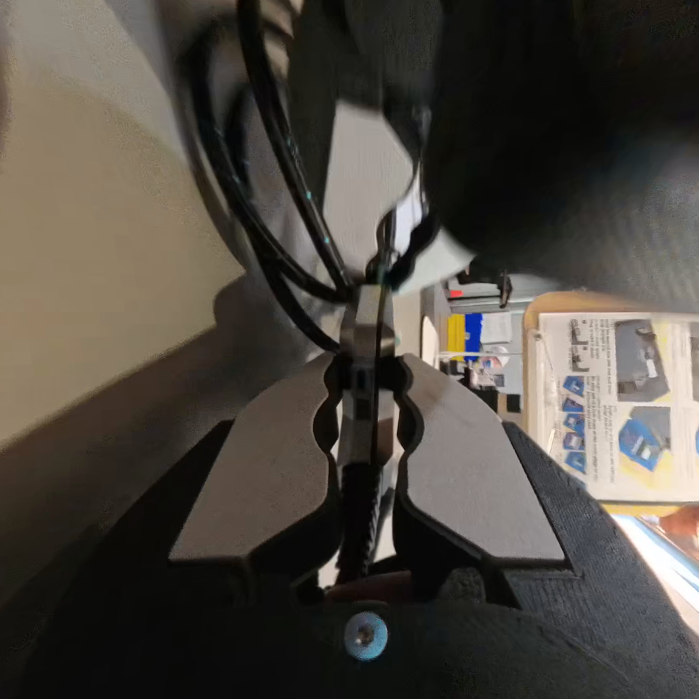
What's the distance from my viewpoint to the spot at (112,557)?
6.4 centimetres or so.
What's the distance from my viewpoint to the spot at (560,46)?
4.3 centimetres or so.
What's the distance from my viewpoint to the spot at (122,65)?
10.9 centimetres or so.
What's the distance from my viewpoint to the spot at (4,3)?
8.5 centimetres or so.
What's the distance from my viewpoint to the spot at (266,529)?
6.6 centimetres or so.
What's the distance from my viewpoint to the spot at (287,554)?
6.6 centimetres or so.
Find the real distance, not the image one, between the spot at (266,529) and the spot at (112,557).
Approximately 2.5 centimetres.
